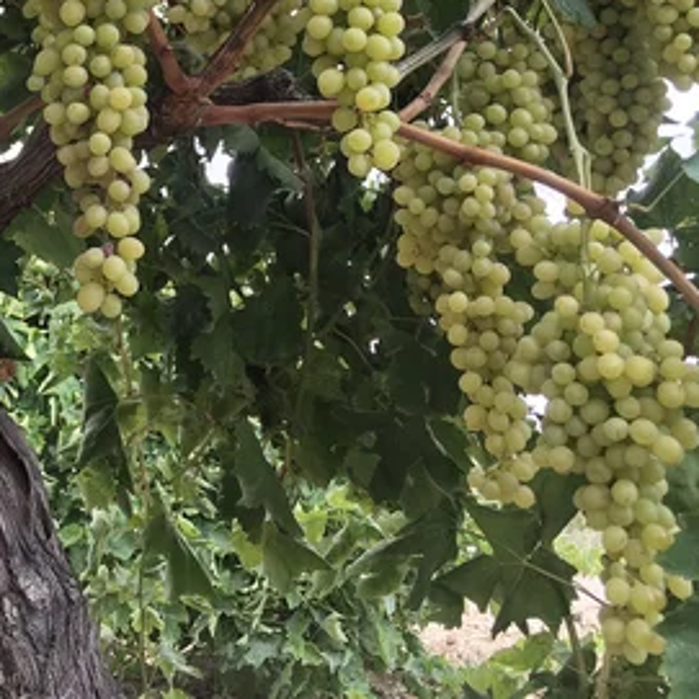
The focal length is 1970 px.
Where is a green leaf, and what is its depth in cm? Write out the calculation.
Pixel: (522, 561)
Opposite edges: (496, 633), (553, 478)
Span in the image = √((553 − 496)² + (633 − 478)²) = 165 px
Actual span ≈ 12.7 cm
Distance = focal length × actual span / span in the image = 1970 × 12.7 / 165 = 151.6 cm
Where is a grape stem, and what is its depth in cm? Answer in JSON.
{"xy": [607, 217], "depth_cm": 111.8}
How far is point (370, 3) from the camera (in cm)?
110.1
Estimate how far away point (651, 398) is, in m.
1.087
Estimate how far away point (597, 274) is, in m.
1.120
